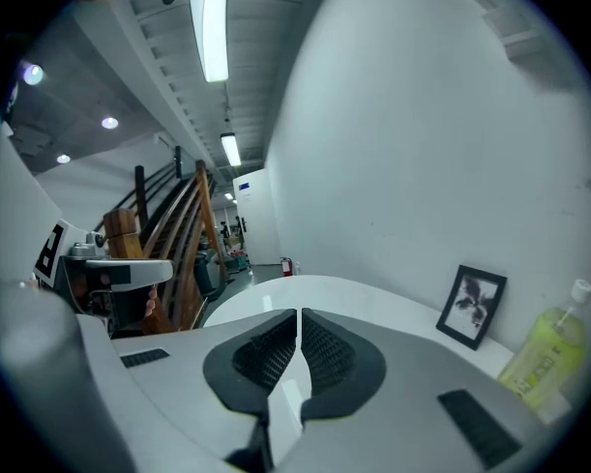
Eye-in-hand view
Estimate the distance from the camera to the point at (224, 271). Estimated at 2695 mm.
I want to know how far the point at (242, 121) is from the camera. The depth is 1926 mm.
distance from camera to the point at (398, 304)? The point at (398, 304) sits about 356 mm away.
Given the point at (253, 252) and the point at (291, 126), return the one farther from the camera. The point at (253, 252), it's more distant.
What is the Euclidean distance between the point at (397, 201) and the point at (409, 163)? About 116 mm, straight-line.
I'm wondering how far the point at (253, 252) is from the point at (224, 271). They're about 1004 mm apart.
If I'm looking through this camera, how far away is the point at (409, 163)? I'd say 310 mm.
